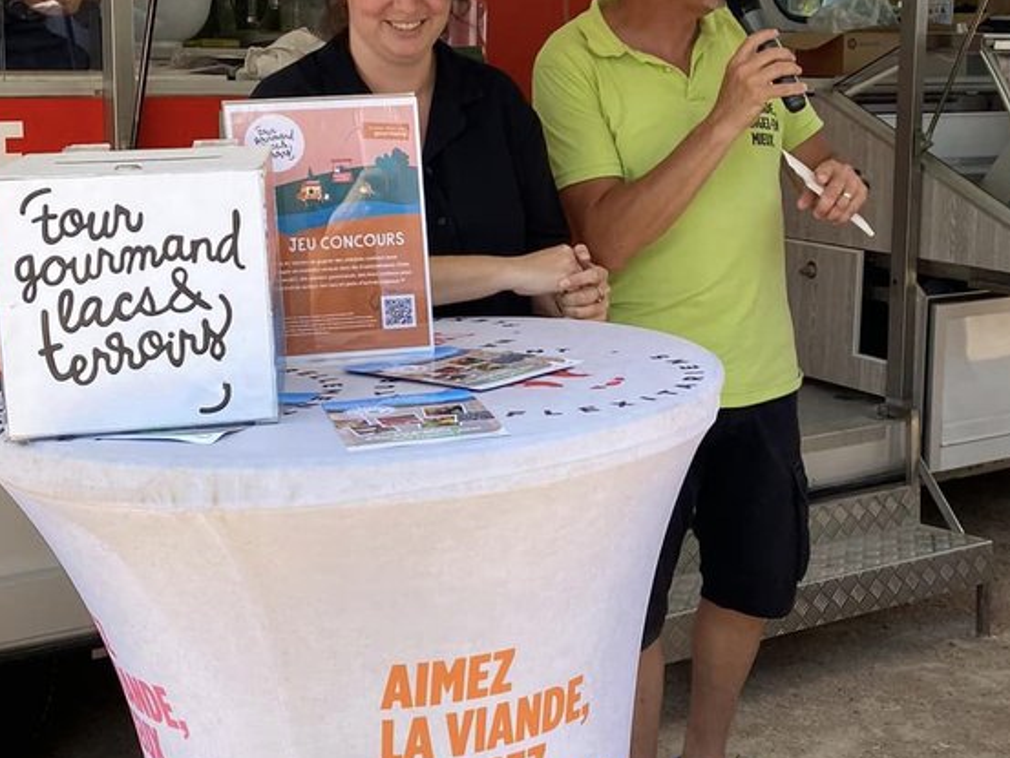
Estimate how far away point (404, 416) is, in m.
1.76
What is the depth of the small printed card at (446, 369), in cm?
206.6
